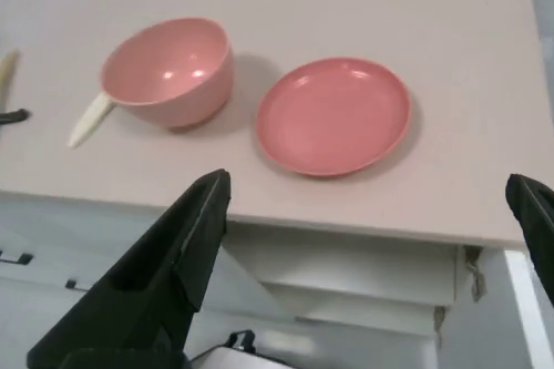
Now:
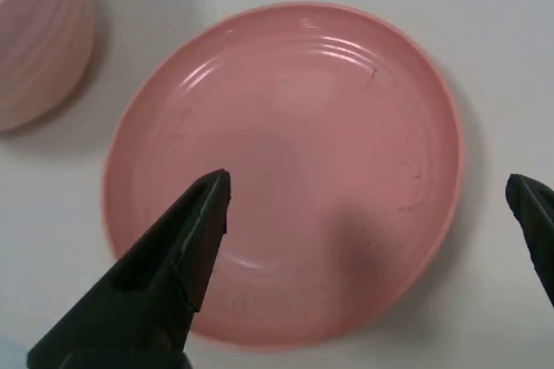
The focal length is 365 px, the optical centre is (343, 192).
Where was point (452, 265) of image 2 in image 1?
[414, 141]
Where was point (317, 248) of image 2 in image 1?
[351, 144]
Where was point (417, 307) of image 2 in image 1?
[401, 158]
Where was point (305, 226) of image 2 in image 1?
[344, 137]
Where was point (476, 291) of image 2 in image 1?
[426, 148]
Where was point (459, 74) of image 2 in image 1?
[403, 71]
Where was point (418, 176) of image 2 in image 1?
[392, 110]
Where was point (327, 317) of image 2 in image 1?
[362, 166]
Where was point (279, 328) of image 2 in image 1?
[341, 174]
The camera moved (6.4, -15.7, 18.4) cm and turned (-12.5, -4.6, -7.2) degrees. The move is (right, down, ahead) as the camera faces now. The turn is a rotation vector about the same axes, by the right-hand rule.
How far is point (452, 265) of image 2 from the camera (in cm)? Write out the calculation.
Match in image 1: (414, 141)
Lens distortion: small
With the camera's turn undone = (414, 141) rotated by (12.5, 4.6, 7.2) degrees = (461, 66)
Disparity in y = 66 − 265 = -199 px
Pixels from centre = 66 − 192 = -126 px
Depth = (focal length × move down − pixels from centre × move ahead) ÷ disparity = (365 × (-15.7) − (-126) × 18.4) ÷ (-199) = (-5730.5 − (-2318.4)) ÷ (-199) = -3412.1 ÷ (-199) = 17.1 cm
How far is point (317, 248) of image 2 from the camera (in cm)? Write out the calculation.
Match in image 1: (351, 144)
Lens distortion: small
With the camera's turn undone = (351, 144) rotated by (12.5, 4.6, 7.2) degrees = (393, 62)
Disparity in y = 62 − 248 = -186 px
Pixels from centre = 62 − 192 = -130 px
Depth = (focal length × move down − pixels from centre × move ahead) ÷ disparity = (365 × (-15.7) − (-130) × 18.4) ÷ (-186) = (-5730.5 − (-2392)) ÷ (-186) = -3338.5 ÷ (-186) = 17.9 cm
